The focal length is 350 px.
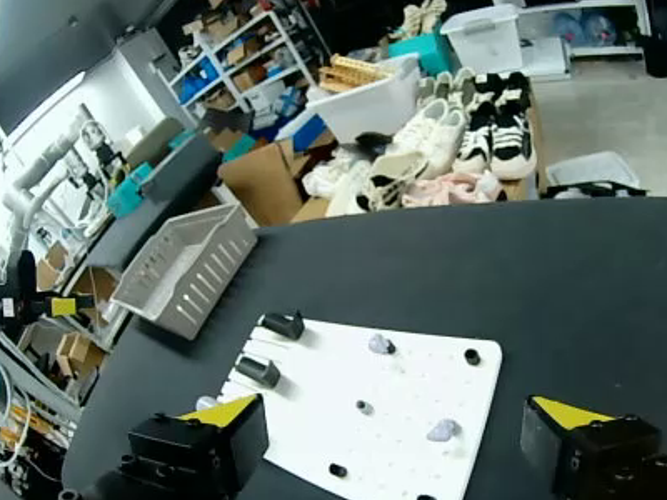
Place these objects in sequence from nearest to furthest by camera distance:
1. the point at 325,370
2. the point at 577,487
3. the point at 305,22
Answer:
the point at 577,487 < the point at 325,370 < the point at 305,22

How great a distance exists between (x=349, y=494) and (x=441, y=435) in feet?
0.321

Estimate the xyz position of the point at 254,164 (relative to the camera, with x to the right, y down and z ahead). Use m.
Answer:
(-0.404, -0.427, 1.699)

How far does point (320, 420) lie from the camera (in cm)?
29.2

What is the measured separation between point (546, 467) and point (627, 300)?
0.786 feet

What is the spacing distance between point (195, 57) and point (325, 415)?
15.490 ft

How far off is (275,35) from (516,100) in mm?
3157

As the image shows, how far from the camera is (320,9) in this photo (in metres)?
3.110

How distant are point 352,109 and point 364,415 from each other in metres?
1.151

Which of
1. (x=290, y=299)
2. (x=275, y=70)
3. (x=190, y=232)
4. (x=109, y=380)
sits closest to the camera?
(x=290, y=299)

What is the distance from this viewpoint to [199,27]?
3.249 meters

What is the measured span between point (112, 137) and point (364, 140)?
14.338ft

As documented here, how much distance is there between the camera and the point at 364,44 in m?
3.398

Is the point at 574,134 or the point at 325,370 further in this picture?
the point at 574,134

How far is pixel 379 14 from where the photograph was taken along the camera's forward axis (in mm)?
3063

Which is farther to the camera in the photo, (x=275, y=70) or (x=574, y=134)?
(x=275, y=70)

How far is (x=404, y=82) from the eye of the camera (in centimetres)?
112.2

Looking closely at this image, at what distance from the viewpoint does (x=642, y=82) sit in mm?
1530

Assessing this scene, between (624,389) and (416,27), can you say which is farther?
(416,27)

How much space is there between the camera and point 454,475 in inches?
7.86

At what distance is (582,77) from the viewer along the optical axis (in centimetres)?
191.9

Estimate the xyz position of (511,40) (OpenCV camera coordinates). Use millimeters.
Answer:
(614, -800, 1018)

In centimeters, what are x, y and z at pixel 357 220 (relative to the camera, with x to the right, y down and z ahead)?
(3.4, -4.2, 50.1)
